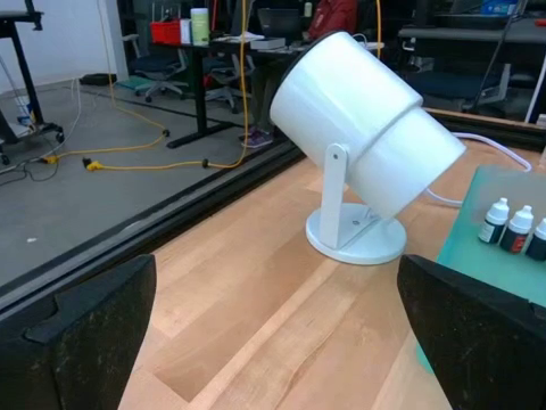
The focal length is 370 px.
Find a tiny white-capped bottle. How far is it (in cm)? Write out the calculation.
Pixel: (497, 215)
Edge pixels: (487, 241), (504, 198)
Size in the image = √((504 − 487)² + (241 − 198)²) = 46 px
Real size ≈ 4.8 cm
Distance from the camera = focal length × real size / size in the image = 370 × 4.8 / 46 = 38.6 cm
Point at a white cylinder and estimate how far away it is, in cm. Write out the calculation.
Pixel: (346, 104)
Edge pixels: (294, 64), (429, 183)
Size in the image = √((429 − 294)² + (183 − 64)²) = 180 px
Real size ≈ 14.8 cm
Distance from the camera = focal length × real size / size in the image = 370 × 14.8 / 180 = 30.4 cm
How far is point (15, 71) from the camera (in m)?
2.88
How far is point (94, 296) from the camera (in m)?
0.08
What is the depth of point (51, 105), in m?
3.32
